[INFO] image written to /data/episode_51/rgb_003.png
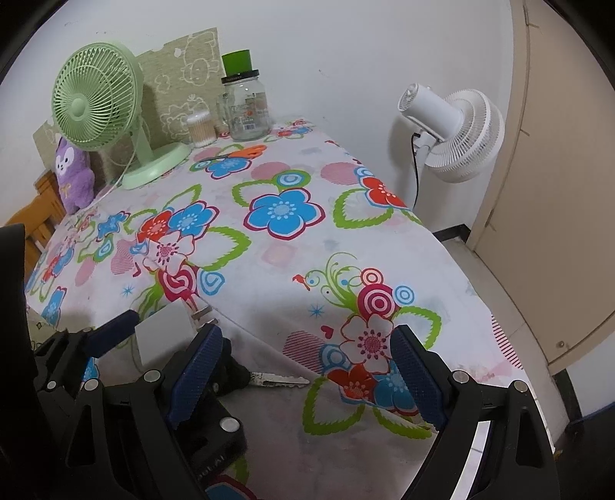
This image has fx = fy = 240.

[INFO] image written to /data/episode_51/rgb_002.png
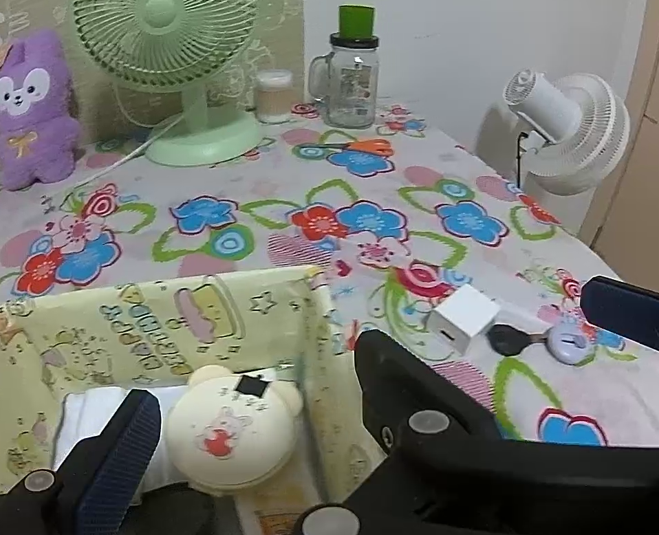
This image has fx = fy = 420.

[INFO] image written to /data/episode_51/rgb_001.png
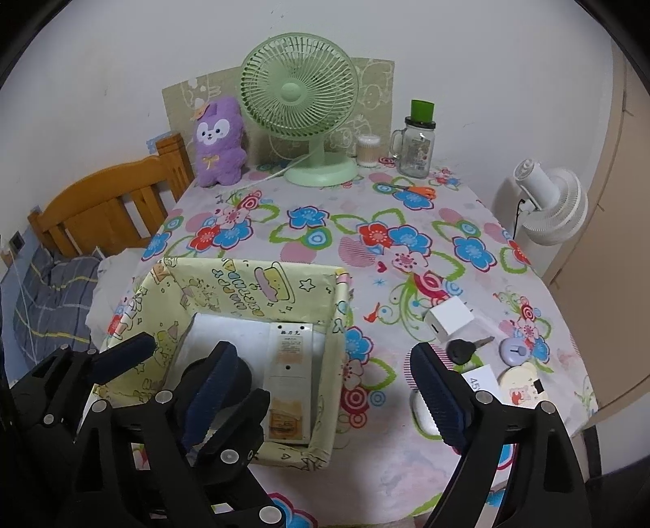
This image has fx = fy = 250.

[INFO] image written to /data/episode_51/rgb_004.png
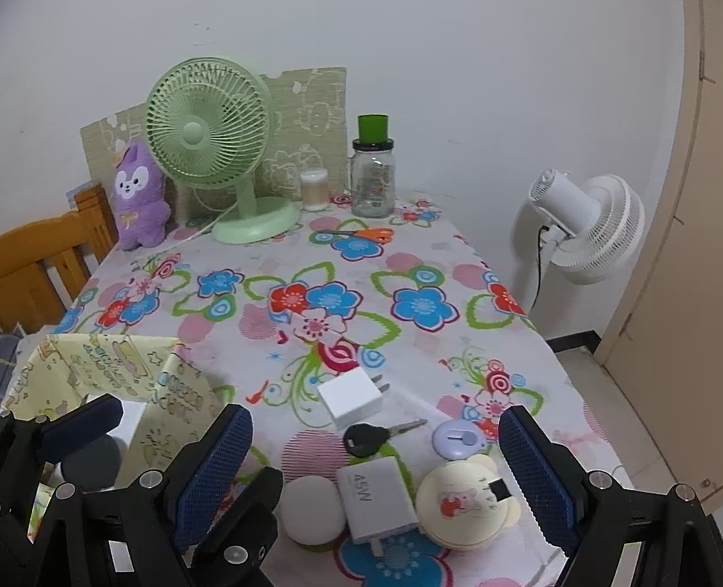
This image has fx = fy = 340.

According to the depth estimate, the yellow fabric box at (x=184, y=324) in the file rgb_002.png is 0.23 m from the camera.
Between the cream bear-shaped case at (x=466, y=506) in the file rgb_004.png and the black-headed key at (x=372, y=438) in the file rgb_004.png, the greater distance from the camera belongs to the black-headed key.
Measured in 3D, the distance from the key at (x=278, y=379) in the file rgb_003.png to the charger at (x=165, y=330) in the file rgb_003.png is 0.08 m.
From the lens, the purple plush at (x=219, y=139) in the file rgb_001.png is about 0.47 m away.
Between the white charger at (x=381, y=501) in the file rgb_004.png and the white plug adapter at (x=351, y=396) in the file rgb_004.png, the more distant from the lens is the white plug adapter.
